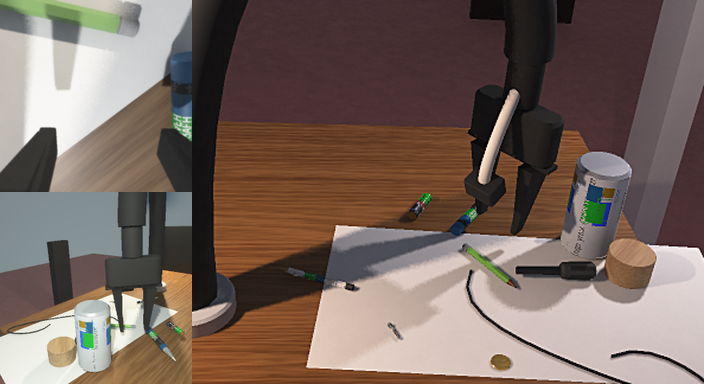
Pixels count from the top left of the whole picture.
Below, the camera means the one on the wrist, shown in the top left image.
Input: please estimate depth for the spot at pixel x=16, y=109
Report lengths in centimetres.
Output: 10.5
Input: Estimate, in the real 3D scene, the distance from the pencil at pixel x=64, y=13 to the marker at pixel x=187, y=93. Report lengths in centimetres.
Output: 6.9
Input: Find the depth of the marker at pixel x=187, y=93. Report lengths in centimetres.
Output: 9.3
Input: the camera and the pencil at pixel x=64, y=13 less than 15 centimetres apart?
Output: yes
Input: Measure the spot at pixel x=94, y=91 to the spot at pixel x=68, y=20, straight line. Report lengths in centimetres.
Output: 3.9
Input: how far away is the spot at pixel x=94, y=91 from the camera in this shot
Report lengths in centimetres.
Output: 10.4
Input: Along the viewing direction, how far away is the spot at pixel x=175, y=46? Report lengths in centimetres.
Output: 9.8
